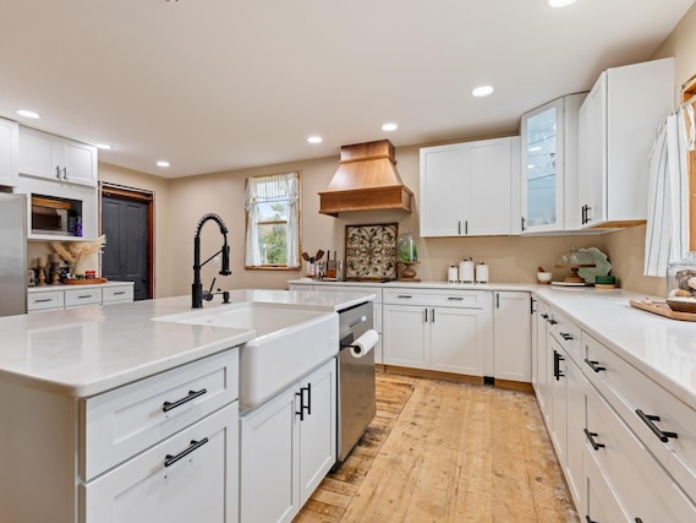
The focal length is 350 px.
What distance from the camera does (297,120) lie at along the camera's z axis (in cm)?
328

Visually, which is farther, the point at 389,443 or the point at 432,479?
the point at 389,443

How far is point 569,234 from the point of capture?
3390 millimetres

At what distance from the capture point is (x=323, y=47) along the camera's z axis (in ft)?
7.07

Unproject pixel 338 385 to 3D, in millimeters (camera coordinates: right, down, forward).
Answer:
(-55, 643, 1839)

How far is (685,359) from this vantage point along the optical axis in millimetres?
919

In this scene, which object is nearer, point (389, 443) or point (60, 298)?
point (389, 443)

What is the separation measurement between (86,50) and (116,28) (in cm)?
36

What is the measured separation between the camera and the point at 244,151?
416 centimetres

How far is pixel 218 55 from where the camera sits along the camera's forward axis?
220 cm

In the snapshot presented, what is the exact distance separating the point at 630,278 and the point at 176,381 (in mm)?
3078

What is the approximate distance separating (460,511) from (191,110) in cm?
338

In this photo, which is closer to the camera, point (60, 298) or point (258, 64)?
point (258, 64)

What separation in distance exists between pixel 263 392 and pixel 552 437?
191 cm

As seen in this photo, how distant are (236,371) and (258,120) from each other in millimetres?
2763

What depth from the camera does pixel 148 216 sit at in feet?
16.9

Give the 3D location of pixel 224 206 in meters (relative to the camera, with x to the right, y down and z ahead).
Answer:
(-1.79, -0.79, 5.02)

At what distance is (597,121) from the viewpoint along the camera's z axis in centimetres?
235

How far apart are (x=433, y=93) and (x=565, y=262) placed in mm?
2036

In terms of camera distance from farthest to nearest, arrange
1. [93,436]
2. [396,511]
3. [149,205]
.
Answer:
1. [149,205]
2. [396,511]
3. [93,436]

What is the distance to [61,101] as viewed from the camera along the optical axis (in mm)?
2738

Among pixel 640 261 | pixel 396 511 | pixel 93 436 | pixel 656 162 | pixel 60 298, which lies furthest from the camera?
pixel 60 298

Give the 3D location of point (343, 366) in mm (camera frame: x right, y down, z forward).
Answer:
(-30, 563, 1893)
